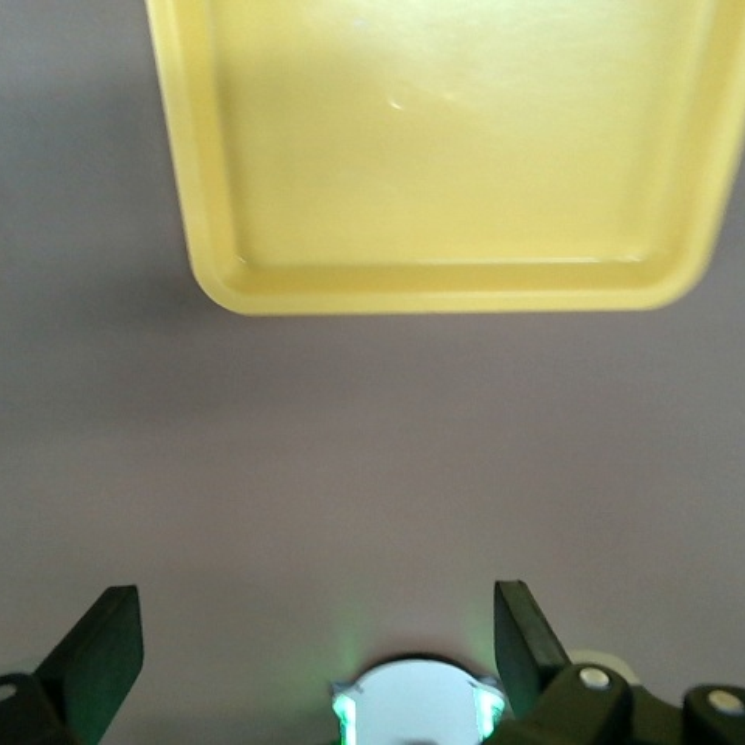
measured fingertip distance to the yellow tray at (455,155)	30.0 cm
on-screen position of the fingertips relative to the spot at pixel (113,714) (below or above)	above
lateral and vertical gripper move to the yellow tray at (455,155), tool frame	right 7.5 cm; up 17.2 cm
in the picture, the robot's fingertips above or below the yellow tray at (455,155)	below
